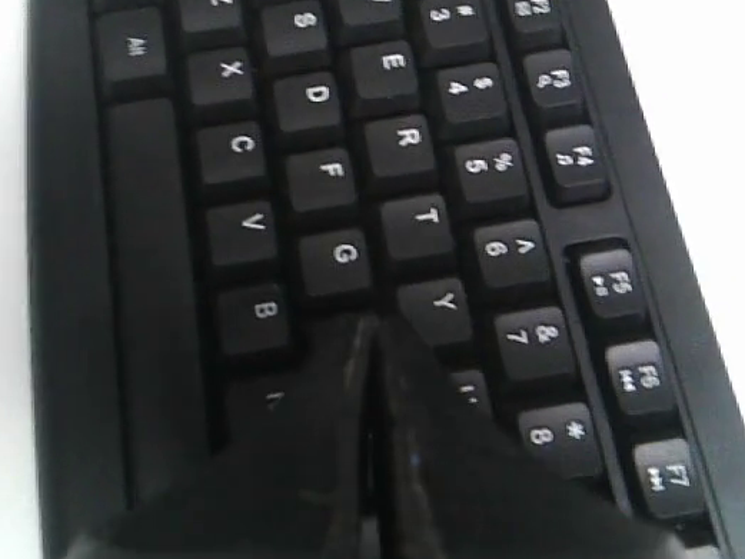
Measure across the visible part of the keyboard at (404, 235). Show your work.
True size ~ 14.4 cm
Endpoints: (30, 235), (679, 235)
Apparent size = 679 - 30 = 649 px
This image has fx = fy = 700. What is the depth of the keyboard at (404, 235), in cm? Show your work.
Distance = focal length * true size / apparent size = 700 * 14.4 / 649 = 15.5 cm
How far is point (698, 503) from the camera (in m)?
0.14
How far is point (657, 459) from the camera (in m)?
0.14
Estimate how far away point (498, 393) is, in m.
0.14
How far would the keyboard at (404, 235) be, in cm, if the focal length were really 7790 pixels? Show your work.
Distance = focal length * true size / apparent size = 7790 * 14.4 / 649 = 172.8 cm
